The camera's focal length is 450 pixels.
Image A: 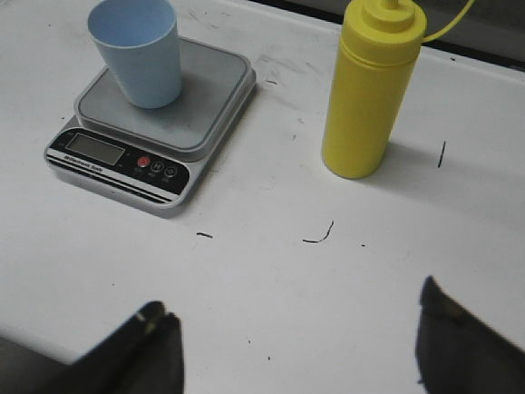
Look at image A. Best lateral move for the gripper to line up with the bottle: right.
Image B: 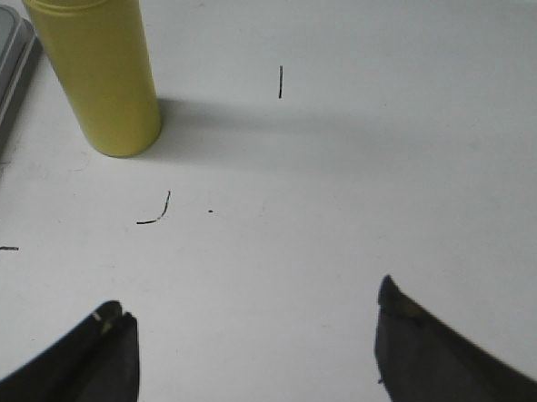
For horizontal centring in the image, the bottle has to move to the right.
